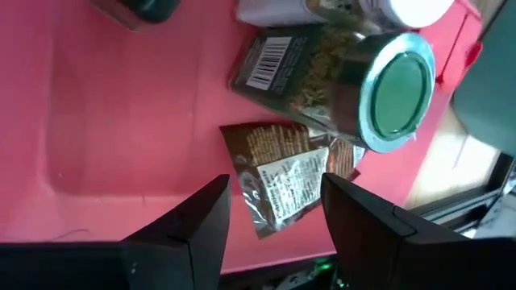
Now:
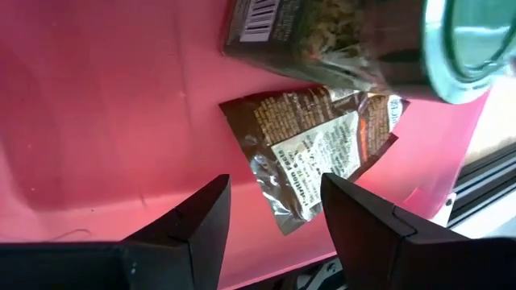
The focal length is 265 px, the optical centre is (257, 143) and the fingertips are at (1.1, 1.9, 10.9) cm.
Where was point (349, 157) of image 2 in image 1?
[318, 183]
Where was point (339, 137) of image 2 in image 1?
[312, 166]
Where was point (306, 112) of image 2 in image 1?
[288, 143]
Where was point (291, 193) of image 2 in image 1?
[268, 206]
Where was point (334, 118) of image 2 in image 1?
[309, 151]
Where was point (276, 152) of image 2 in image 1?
[260, 172]
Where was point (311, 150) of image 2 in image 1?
[288, 174]
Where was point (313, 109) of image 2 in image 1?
[294, 141]
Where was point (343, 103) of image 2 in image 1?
[318, 139]
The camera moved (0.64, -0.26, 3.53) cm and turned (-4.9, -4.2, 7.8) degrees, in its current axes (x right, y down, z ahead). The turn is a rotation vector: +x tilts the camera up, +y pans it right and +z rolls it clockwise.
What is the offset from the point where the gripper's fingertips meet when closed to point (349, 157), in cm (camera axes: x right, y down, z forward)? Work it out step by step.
Same point in image 1: (318, 183)
Lens distortion: small
Without the rotation = (318, 183) rotated by (4.9, 4.2, -7.8) degrees = (342, 151)
Disparity in x = 342 - 349 = -7 px, too small to triangulate
Depth by eye: about 17.1 cm
Right of the camera = (x - centre x) * depth / focal length = (349 - 257) * 17.1 / 265 = 5.9 cm
Down from the camera = (y - centre y) * depth / focal length = (157 - 143) * 17.1 / 265 = 0.9 cm
Offset = (right, down, depth) - fingertips = (5.9, 0.9, 17.1) - (1.1, 1.9, 10.9) = (4.8, -1.0, 6.2) cm
If I closed now, would that point be between the fingertips? no
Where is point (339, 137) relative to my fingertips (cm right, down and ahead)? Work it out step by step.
Same point in image 1: (312, 166)
Lens distortion: small
Without the rotation = (312, 166) rotated by (4.9, 4.2, -7.8) degrees = (334, 134)
Disparity in x = 334 - 339 = -5 px, too small to triangulate
Depth by eye: about 16.7 cm
Right of the camera = (x - centre x) * depth / focal length = (339 - 257) * 16.7 / 265 = 5.2 cm
Down from the camera = (y - centre y) * depth / focal length = (137 - 143) * 16.7 / 265 = -0.4 cm
Offset = (right, down, depth) - fingertips = (5.2, -0.4, 16.7) - (1.1, 1.9, 10.9) = (4.1, -2.3, 5.8) cm
If I closed now, would that point be between the fingertips? no
